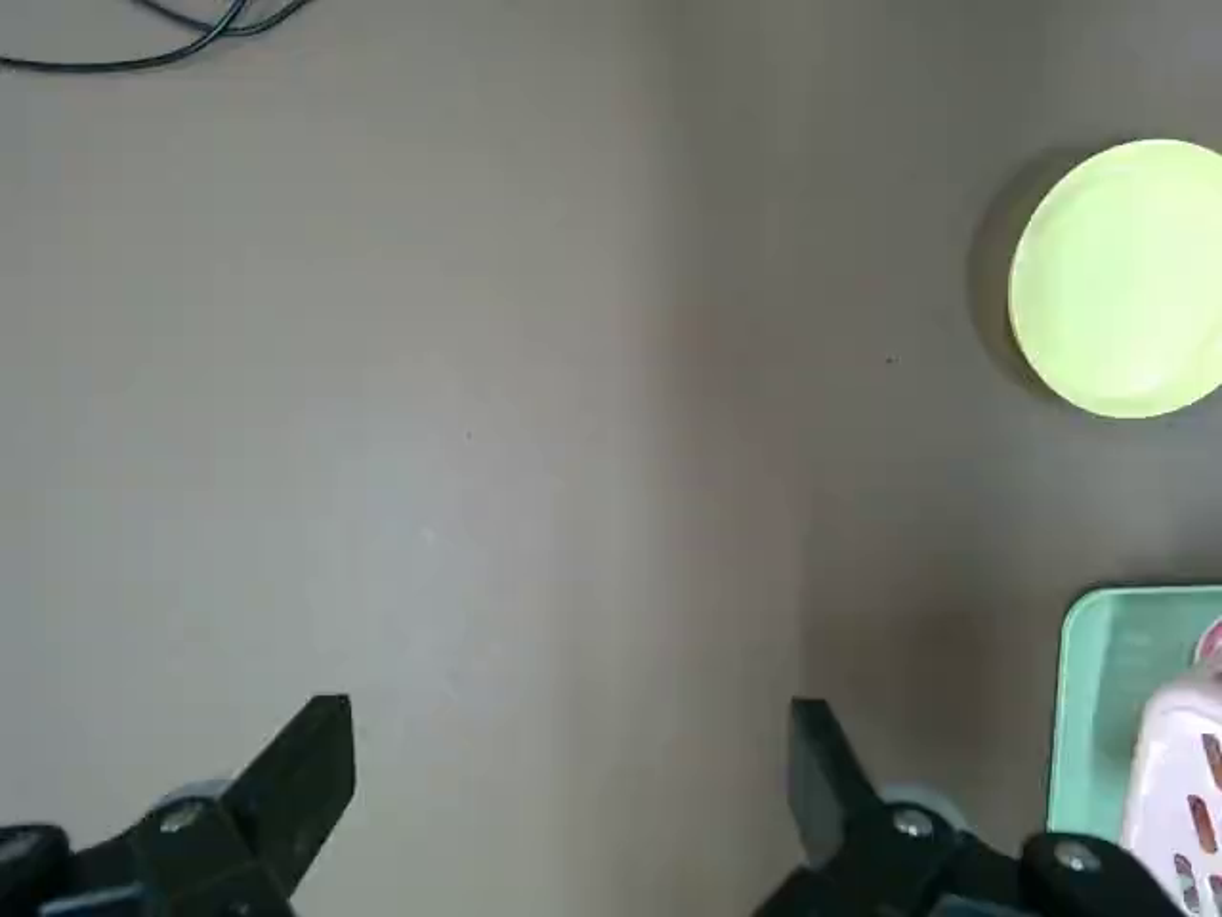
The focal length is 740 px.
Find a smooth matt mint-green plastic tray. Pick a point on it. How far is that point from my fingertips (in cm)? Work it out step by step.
Where the fingertips would meet: pixel (575, 709), depth ≈ 15.6 cm
Smooth matt mint-green plastic tray: pixel (1127, 639), depth ≈ 55.6 cm
Forward = object depth - fingertip depth = 55.6 - 15.6 = 40.0 cm
Right of the fingertips ≈ 39.7 cm
Down from the fingertips ≈ 7.8 cm
Distance = √(forward² + right² + down²) = √(40.0² + 39.7² + 7.8²) = 56.9 cm
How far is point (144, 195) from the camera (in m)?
0.50
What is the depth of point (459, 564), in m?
0.54
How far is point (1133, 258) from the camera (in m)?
0.51
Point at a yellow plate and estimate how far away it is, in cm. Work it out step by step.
Pixel: (1117, 256)
Opposite edges: (1116, 148), (1116, 417)
Span in pixels = 417 - 148 = 269 px
Physical span ≈ 18.2 cm
Depth = focal length · physical span / span in pixels = 740 · 18.2 / 269 = 50.1 cm
